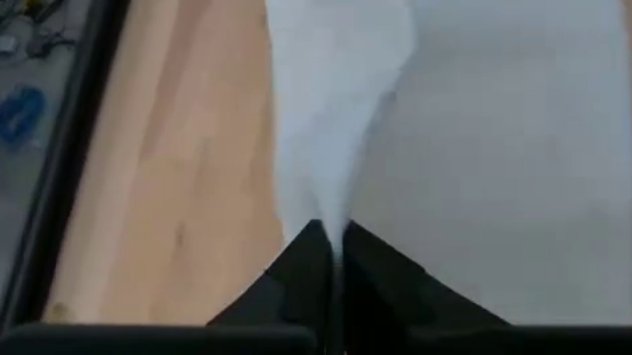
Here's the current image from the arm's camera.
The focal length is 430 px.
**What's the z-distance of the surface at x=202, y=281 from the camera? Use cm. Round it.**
23 cm or so.

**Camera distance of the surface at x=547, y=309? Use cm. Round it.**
I'd estimate 16 cm.

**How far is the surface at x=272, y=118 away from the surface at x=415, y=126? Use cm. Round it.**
Around 8 cm, point to point.

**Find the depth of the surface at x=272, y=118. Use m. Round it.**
0.23 m, roughly.

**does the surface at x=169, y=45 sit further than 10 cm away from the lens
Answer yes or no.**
yes

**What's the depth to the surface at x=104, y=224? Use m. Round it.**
Roughly 0.27 m.

